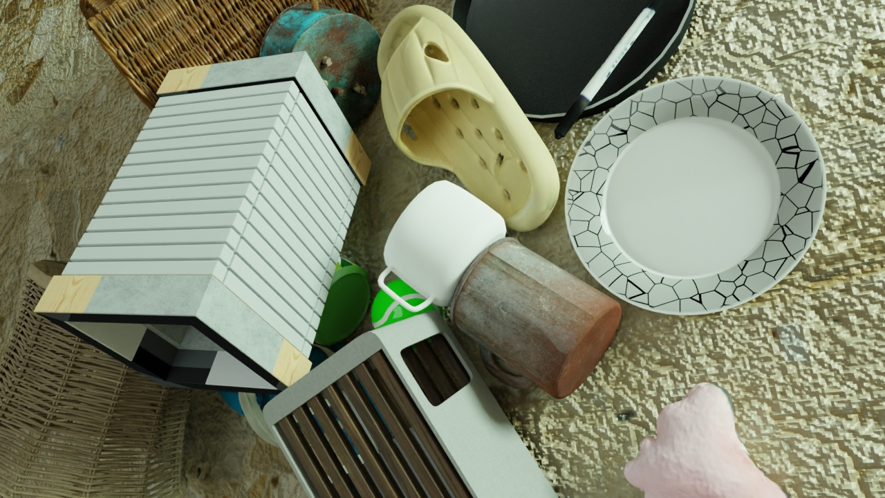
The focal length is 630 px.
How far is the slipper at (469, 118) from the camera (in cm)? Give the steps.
Edge pixels: (389, 22), (538, 227)
Physical span parallel to the image plane: about 22.6 cm
Span in pixels = sqrt((538 - 389)^2 + (227 - 22)^2) = 253 px
Distance = focal length * physical span / span in pixels = 630 * 22.6 / 253 = 56.3 cm
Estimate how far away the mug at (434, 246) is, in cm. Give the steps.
Edge pixels: (476, 197), (392, 298)
Physical span parallel to the image plane: about 11.1 cm
Span in pixels = sqrt((476 - 392)^2 + (298 - 197)^2) = 131 px
Distance = focal length * physical span / span in pixels = 630 * 11.1 / 131 = 53.4 cm
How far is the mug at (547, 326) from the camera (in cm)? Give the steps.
Edge pixels: (459, 280), (597, 364)
Physical span parallel to the image plane: about 13.0 cm
Span in pixels = sqrt((597 - 459)^2 + (364 - 280)^2) = 162 px
Distance = focal length * physical span / span in pixels = 630 * 13.0 / 162 = 50.6 cm
